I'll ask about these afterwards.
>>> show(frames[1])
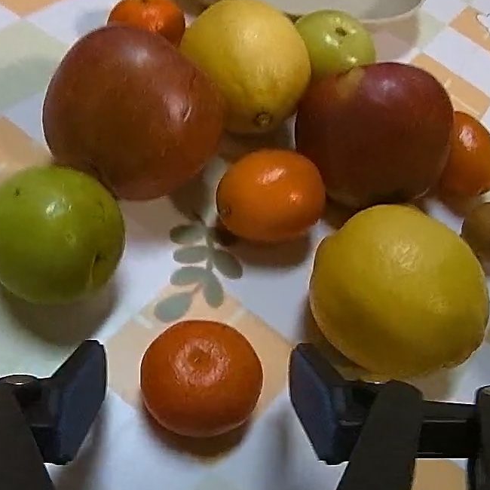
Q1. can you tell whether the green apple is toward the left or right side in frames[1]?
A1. left

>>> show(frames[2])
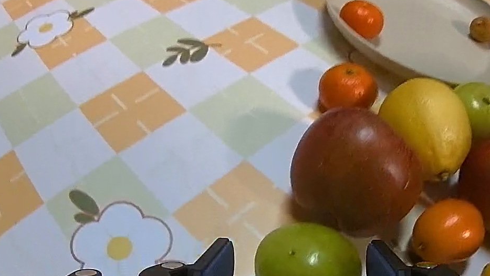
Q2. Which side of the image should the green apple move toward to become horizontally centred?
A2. left

